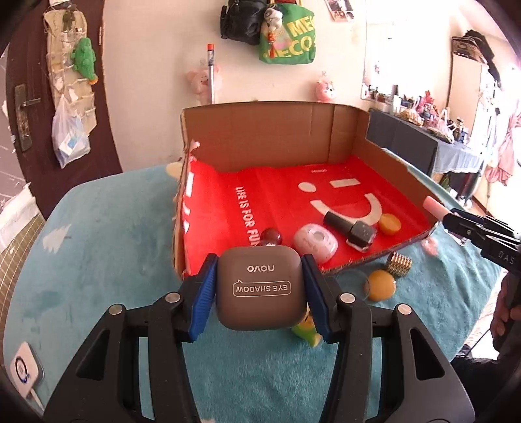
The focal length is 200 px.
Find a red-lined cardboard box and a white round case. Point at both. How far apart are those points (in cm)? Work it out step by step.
Red-lined cardboard box: pixel (260, 137), depth ≈ 35.2 cm
White round case: pixel (314, 242), depth ≈ 21.5 cm
Offset across the image ≈ 17.8 cm
Depth offset = 35.2 - 21.5 = 13.7 cm
Total distance = sqrt(offset across the image^2 + depth offset^2) = sqrt(17.8^2 + 13.7^2) = 22.5 cm
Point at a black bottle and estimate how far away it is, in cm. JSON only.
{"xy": [350, 228], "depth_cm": 24.4}
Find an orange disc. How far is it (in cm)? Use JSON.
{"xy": [390, 224], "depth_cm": 24.8}
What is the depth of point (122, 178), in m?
0.39
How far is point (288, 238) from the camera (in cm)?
24.9
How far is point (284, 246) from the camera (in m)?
0.11
